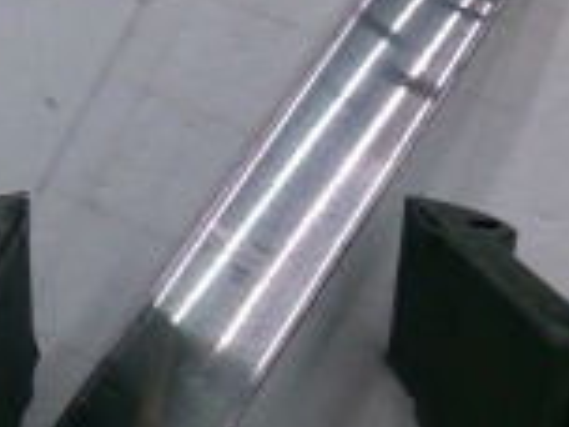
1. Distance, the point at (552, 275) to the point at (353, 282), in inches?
1.0 inches or so.
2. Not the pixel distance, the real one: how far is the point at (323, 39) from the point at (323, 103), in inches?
Straight line: 0.4 inches.
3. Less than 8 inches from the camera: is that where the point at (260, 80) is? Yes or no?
Yes
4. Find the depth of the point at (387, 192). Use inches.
It's 4.7 inches away.
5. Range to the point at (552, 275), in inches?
Looks like 4.6 inches.
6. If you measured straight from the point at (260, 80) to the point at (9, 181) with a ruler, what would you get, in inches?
Straight line: 1.6 inches.
